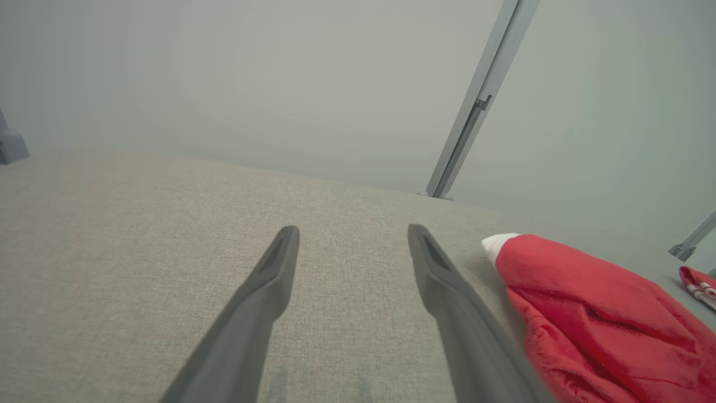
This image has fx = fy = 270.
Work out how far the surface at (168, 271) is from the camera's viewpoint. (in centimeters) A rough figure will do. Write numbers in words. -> nineteen centimetres
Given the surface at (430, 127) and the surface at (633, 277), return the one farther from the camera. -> the surface at (430, 127)
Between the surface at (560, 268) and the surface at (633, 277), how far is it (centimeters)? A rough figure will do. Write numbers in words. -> five centimetres
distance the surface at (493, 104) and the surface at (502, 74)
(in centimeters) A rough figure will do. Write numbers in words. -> six centimetres
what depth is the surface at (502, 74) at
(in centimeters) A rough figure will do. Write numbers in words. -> fifty-nine centimetres
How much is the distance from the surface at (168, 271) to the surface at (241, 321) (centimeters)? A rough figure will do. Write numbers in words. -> seventeen centimetres
